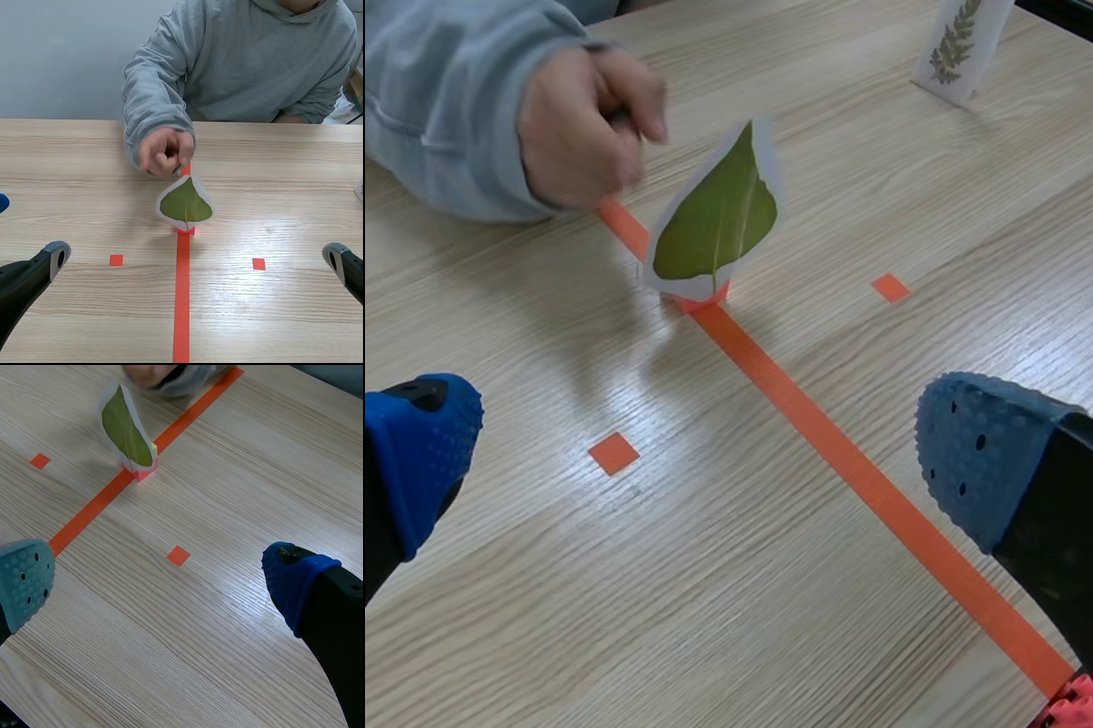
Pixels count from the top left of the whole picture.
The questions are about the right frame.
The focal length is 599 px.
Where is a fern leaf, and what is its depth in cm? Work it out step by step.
Position in the image: (956, 44)
Endpoints: (932, 30), (992, 56)
Apparent size = √((992 − 932)² + (56 − 30)²) = 65 px
Real size ≈ 5.5 cm
Depth = focal length × real size / apparent size = 599 × 5.5 / 65 = 50.7 cm
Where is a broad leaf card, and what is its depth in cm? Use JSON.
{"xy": [720, 211], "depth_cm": 30.3}
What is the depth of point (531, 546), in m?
0.292
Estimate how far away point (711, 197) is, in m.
0.295
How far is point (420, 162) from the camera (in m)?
0.354
